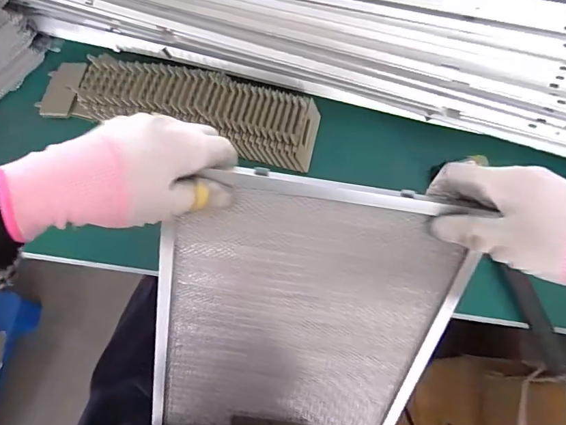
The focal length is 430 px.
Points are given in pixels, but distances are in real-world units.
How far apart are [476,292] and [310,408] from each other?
0.224m

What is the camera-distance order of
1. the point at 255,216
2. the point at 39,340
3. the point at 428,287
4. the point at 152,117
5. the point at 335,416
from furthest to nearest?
1. the point at 39,340
2. the point at 335,416
3. the point at 428,287
4. the point at 255,216
5. the point at 152,117

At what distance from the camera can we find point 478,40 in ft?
1.738

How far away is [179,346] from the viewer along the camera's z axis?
0.430 m

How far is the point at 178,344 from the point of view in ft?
1.402

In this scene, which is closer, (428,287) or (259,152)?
(428,287)

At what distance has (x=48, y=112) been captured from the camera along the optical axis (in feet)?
1.787

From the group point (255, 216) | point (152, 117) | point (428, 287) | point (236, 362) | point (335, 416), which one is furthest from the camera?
point (335, 416)

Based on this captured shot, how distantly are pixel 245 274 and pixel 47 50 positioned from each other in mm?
446

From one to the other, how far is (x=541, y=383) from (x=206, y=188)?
0.562m

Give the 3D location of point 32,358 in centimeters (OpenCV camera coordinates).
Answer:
(-71.1, 41.2, 115.6)

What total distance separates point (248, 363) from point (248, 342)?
0.110 ft

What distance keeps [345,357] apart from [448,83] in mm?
326

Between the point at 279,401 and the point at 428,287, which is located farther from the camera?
the point at 279,401

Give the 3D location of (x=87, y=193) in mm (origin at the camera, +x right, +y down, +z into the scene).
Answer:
(-118, -11, 245)

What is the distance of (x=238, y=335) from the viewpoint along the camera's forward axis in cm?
43.0

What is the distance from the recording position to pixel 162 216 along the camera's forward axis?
0.934ft

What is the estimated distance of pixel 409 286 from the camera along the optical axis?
403mm

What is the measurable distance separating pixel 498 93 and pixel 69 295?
1143 millimetres

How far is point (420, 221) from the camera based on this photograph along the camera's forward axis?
358 mm

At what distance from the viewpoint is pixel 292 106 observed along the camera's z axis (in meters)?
0.532

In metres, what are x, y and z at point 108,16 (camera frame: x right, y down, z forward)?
(-0.216, -0.242, 0.497)
